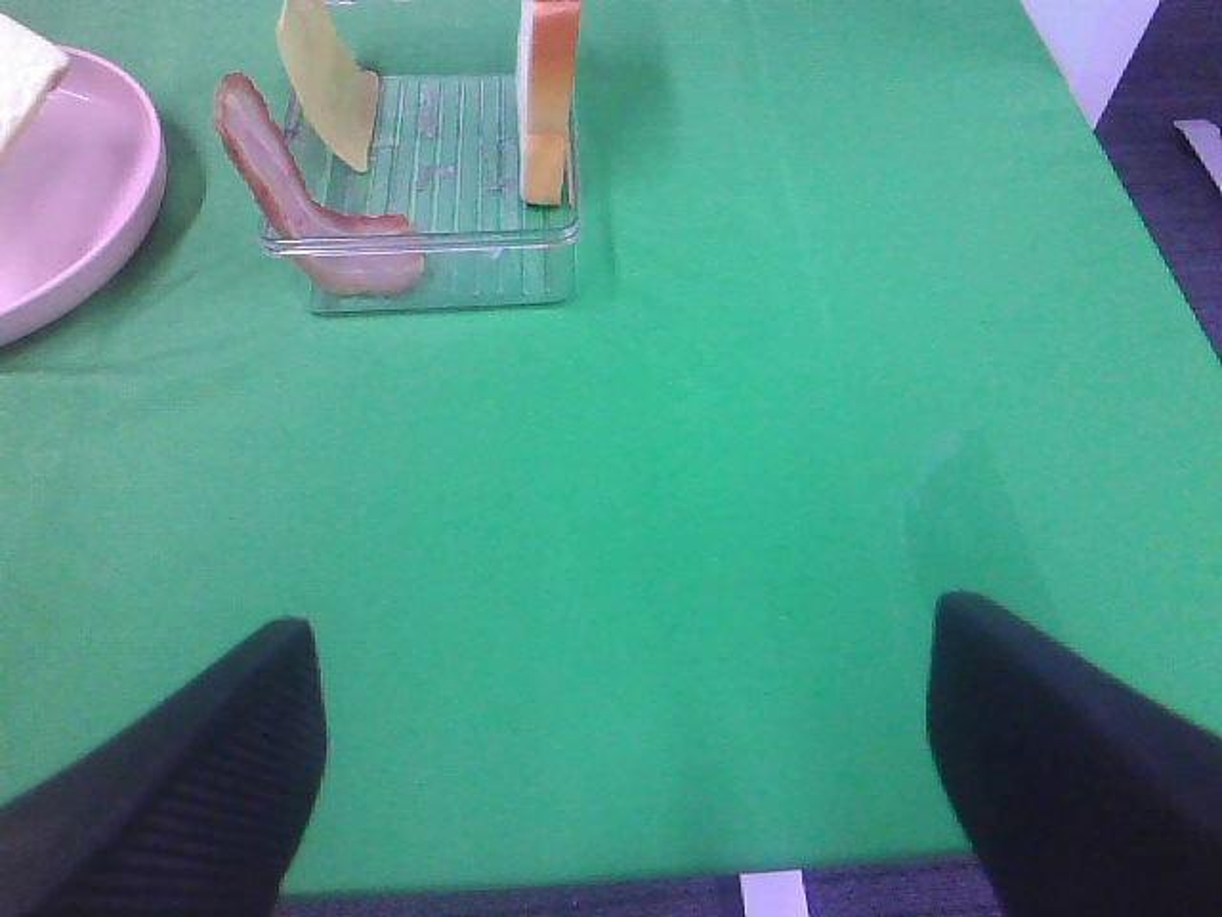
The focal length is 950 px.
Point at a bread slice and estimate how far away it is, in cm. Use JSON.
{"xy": [548, 29], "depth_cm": 38.7}
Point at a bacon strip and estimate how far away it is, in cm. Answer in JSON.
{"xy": [252, 138], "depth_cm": 38.9}
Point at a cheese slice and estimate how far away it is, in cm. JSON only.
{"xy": [337, 94], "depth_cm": 47.9}
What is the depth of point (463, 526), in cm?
37.6
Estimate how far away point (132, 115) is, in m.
0.481
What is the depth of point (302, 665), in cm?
11.2
